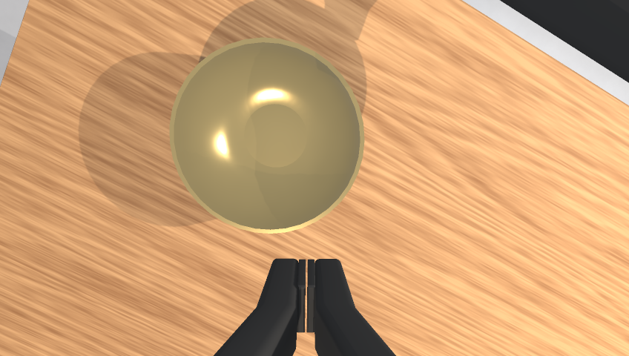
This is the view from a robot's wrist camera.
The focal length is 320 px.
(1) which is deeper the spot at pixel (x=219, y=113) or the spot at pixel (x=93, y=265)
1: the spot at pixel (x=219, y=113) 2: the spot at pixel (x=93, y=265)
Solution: 2
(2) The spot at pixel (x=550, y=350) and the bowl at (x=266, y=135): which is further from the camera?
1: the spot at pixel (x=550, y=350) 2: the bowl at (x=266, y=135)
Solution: 1
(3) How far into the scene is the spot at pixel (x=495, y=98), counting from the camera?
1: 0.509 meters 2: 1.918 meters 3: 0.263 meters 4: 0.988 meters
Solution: 3
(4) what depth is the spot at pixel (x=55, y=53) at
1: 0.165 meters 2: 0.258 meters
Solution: 2
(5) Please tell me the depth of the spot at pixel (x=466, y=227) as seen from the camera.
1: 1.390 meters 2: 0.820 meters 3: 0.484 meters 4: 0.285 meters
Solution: 4
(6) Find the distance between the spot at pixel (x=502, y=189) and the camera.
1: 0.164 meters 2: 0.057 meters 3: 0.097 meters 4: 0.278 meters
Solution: 4
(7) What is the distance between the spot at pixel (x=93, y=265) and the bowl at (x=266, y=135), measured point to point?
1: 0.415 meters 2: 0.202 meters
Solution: 2
